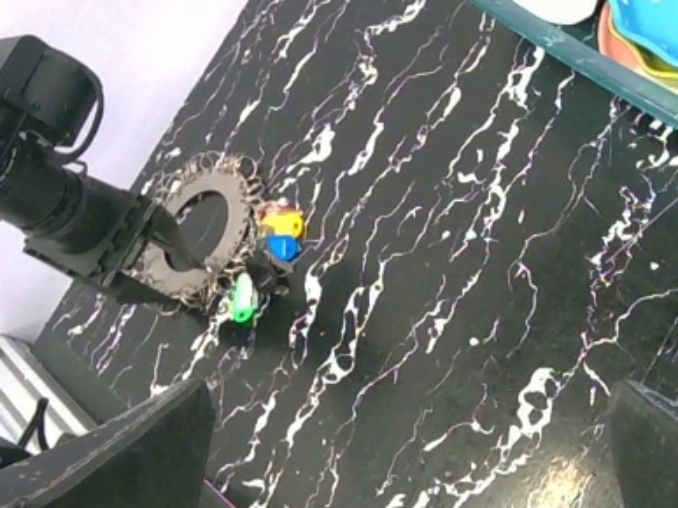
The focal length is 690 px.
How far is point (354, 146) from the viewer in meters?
0.60

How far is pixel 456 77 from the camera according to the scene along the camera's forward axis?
1.860ft

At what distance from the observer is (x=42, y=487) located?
0.09 metres

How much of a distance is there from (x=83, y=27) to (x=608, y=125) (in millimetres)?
556

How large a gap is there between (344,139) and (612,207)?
0.845 ft

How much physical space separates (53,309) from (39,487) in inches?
31.68

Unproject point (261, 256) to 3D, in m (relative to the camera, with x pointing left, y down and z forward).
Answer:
(0.065, 0.003, 0.605)

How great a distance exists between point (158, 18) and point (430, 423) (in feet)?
1.89

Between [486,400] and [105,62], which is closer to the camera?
[486,400]

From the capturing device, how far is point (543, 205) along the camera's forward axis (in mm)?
468

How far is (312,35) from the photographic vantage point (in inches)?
27.78

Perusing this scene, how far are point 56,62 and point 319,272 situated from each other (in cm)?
23.7

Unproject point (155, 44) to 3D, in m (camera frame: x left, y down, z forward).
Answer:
(0.203, -0.233, 0.811)

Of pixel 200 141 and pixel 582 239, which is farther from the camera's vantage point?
pixel 200 141

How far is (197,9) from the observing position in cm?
82.6

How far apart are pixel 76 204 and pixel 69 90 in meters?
0.08

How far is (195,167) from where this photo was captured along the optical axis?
72.7 centimetres

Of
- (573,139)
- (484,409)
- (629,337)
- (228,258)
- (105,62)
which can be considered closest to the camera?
(629,337)

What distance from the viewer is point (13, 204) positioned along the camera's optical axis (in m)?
0.48

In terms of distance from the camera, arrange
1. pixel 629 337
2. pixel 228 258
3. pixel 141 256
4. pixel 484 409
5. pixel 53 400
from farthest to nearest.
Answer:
pixel 53 400, pixel 228 258, pixel 141 256, pixel 484 409, pixel 629 337

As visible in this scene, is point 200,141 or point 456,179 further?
point 200,141

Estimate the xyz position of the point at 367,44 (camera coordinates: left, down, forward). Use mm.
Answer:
(-27, -193, 651)

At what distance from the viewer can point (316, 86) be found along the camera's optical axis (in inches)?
26.31
